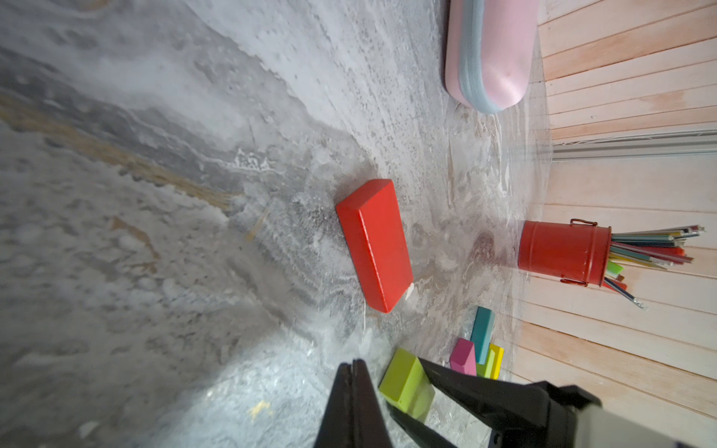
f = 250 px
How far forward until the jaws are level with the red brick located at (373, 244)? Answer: 1.5in
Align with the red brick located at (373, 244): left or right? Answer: right
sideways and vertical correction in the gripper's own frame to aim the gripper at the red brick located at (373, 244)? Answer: 0.4in right, 1.2in up
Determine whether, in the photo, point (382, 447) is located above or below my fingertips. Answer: below
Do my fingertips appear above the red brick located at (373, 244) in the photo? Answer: no
